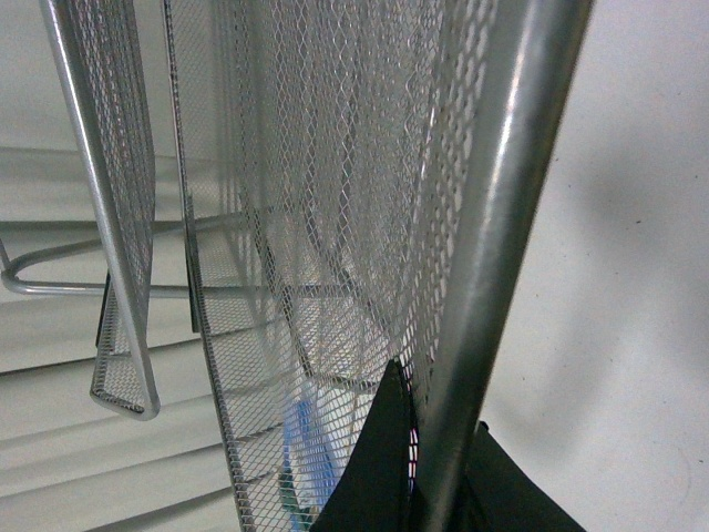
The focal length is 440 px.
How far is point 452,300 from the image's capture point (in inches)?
2.39

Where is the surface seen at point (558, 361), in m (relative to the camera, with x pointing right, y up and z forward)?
(0.077, -0.034, 0.165)

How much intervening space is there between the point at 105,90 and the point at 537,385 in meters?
0.195

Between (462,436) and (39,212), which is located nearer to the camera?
(462,436)

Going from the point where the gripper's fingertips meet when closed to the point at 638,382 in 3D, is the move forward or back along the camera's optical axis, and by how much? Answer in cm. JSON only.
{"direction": "forward", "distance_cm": 3.7}

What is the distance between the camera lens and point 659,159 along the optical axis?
12.4cm

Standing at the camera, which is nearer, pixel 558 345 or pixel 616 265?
pixel 616 265

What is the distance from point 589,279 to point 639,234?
2.3 cm

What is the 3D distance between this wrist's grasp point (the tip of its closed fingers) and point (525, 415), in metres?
0.111

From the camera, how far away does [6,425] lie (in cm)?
50.7

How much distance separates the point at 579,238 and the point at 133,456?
65.5cm

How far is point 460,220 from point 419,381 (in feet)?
0.117

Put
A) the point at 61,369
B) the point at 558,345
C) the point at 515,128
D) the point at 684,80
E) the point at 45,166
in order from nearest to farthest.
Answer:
the point at 515,128 < the point at 684,80 < the point at 558,345 < the point at 45,166 < the point at 61,369

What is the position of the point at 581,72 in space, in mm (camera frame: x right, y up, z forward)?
(73, 65, 142)

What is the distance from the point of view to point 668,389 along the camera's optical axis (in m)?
0.130

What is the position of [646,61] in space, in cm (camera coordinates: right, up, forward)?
(8.2, 5.9, 12.4)

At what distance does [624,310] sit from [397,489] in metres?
0.111

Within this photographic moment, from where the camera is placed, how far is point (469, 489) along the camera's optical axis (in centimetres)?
6.5

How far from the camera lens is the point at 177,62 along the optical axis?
0.991 feet

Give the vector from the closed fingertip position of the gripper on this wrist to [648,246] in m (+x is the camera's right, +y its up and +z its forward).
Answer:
(0.079, 0.030, 0.029)

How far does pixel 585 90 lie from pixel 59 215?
0.462 metres

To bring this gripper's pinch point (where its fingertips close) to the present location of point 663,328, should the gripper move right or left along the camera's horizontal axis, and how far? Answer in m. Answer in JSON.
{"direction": "right", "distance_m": 0.083}

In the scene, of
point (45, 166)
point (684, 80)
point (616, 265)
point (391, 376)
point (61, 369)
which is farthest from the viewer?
point (61, 369)

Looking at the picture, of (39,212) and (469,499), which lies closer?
(469,499)

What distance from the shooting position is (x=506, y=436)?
0.643 feet

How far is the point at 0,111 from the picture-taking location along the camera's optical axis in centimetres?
37.7

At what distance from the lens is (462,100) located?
0.072m
